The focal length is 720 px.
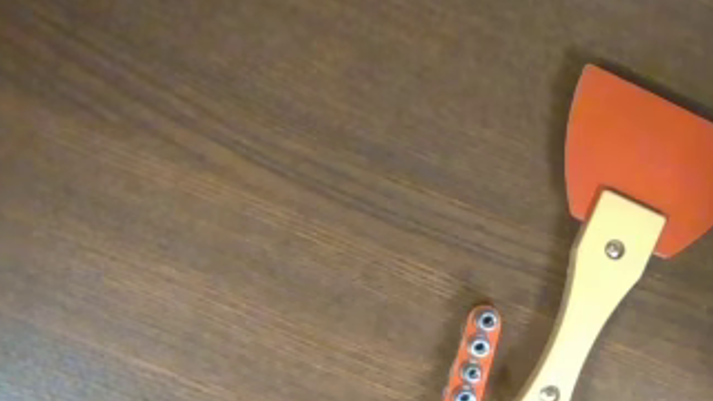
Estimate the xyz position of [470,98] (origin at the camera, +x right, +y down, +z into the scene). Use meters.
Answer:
(0.058, -0.050, 0.357)

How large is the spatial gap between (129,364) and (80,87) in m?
0.14

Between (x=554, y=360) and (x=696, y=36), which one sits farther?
(x=696, y=36)

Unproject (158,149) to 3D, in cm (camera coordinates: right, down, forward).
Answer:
(-9.3, -2.4, 36.6)

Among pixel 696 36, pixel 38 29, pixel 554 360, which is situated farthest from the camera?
pixel 38 29

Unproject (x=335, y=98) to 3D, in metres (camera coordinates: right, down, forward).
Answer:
(-0.009, -0.049, 0.362)

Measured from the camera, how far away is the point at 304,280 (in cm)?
35.5

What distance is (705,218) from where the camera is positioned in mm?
331

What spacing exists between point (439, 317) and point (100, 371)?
0.16m

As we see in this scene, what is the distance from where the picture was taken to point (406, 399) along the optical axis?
0.35 metres

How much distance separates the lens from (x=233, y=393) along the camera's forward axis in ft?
1.16

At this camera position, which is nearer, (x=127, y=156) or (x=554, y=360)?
(x=554, y=360)

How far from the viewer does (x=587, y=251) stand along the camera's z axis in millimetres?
331

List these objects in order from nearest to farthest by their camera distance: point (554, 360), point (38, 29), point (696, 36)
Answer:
point (554, 360), point (696, 36), point (38, 29)

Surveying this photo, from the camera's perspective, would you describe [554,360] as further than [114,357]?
No

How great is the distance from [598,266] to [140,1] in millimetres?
257

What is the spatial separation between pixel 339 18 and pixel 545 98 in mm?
109

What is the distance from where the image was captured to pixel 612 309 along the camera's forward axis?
329 mm

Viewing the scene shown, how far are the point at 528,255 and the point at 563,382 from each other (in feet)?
0.21

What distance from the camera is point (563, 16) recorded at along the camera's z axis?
1.174 feet

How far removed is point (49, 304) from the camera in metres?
0.36

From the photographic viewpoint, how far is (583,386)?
1.114 feet

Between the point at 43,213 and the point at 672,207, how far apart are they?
0.30 meters
